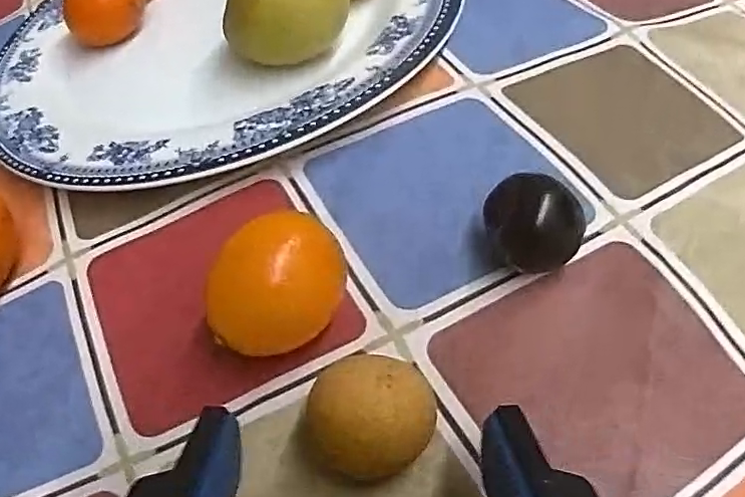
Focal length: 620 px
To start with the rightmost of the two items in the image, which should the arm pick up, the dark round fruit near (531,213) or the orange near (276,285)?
the dark round fruit
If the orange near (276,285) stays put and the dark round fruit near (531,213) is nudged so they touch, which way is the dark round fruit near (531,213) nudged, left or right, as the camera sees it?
left
